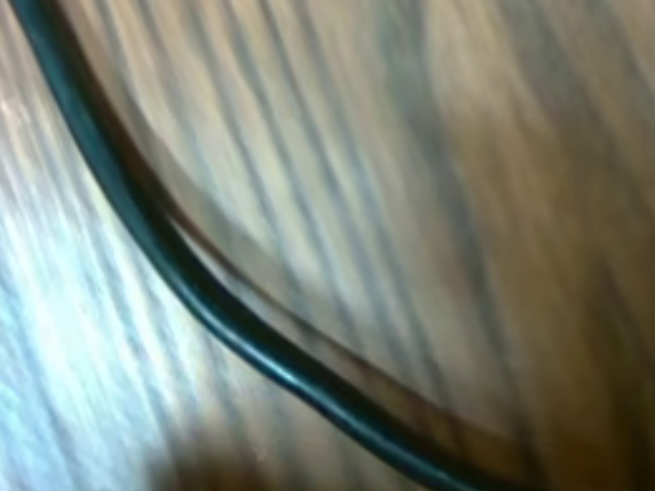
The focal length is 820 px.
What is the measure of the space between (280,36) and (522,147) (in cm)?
3.3

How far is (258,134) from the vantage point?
106mm

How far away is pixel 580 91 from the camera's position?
0.095m

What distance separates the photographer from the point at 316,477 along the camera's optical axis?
0.106 meters

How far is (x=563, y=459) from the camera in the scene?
0.098m

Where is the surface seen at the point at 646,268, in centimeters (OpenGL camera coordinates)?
(3.8, -0.3, -9.4)

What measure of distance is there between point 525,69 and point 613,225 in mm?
22

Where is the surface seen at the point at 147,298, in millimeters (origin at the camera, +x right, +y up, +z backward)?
(-23, -7, -111)

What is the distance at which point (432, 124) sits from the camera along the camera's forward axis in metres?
0.100

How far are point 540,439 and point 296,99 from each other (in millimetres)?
52

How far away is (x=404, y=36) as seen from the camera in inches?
3.94

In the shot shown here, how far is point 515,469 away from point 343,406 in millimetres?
23

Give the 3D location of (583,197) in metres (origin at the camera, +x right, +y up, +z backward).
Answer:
(0.031, 0.006, -0.096)

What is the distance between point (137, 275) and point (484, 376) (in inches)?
1.85

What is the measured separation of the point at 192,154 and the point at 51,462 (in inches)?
1.82

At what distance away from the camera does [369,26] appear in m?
0.101

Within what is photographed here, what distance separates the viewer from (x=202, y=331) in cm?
10.9

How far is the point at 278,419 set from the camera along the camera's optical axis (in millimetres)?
107
